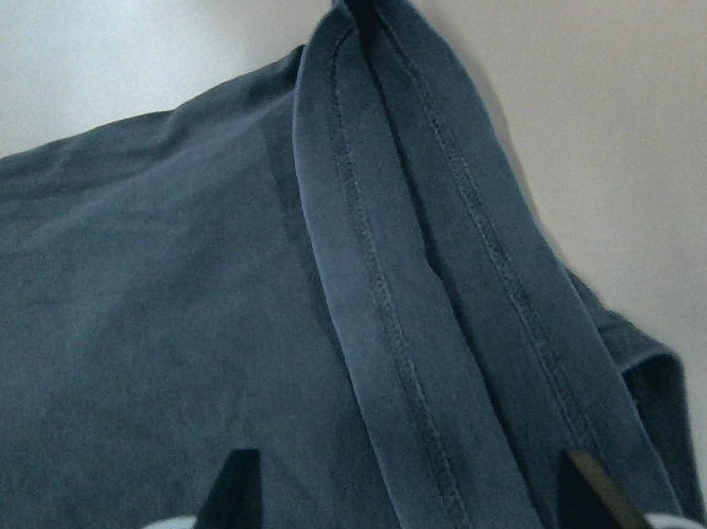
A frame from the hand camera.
depth reading for the spot at pixel column 579, row 132: 9.5 inches.
more distant of the spot at pixel column 261, row 390 / the spot at pixel column 566, row 407: The spot at pixel column 261, row 390.
farther one between the spot at pixel column 92, row 182 and the spot at pixel column 328, row 422: The spot at pixel column 92, row 182.
the spot at pixel column 160, row 225 range from camera: 10.0 inches.
the spot at pixel column 328, row 422 distance from the spot at pixel column 160, row 225: 4.6 inches.
